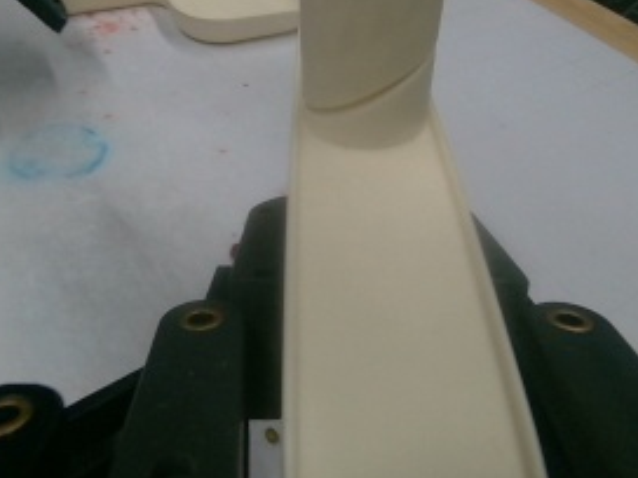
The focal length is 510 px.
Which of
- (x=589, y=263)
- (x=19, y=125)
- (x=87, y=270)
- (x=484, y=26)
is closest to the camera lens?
(x=87, y=270)

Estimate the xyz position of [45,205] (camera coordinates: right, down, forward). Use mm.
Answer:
(-132, -16, 242)

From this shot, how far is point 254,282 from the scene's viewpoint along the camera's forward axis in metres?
0.08

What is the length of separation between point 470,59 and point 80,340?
0.997ft

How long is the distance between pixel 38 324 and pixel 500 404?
19.2 cm

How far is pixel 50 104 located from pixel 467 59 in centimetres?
27.3

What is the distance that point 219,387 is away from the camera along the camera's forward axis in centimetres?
6.1

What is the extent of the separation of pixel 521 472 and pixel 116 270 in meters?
0.20

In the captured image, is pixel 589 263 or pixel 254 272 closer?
pixel 254 272

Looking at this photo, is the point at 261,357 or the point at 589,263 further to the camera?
the point at 589,263

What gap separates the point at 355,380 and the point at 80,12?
0.38m

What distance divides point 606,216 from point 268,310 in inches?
9.68

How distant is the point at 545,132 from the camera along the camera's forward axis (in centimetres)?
30.9

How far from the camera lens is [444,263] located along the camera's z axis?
83 millimetres

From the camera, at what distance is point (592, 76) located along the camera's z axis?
35.4 centimetres

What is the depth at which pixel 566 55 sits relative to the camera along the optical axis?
0.37m

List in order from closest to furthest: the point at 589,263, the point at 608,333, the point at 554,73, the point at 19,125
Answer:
the point at 608,333
the point at 589,263
the point at 19,125
the point at 554,73

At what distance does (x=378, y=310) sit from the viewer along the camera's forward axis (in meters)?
0.08

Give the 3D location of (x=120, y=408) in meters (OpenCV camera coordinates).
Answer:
(-0.028, 0.024, 0.072)

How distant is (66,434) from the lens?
6.3cm

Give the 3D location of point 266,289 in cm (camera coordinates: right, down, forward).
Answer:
(-0.9, 0.8, 8.4)

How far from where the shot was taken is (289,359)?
73 mm
